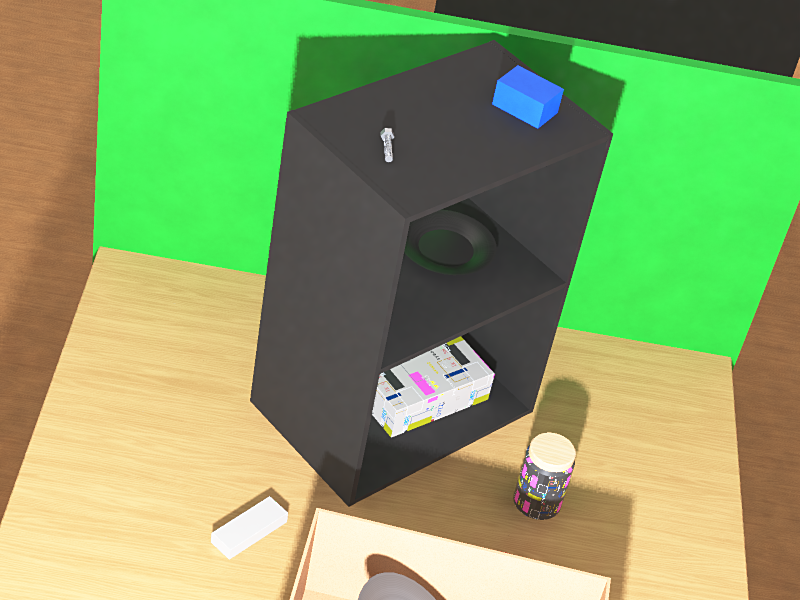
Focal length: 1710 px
**please estimate depth for the plate located at 450,243
Round it.**
Around 8 ft

**Camera-to-point 316,422 range? Round it.**
Around 8 ft

**Say the depth of the jar located at 544,476. Round it.**
Around 8 ft

**Q: distance between point 730,552 and point 316,422? Round it.**
Around 2 ft

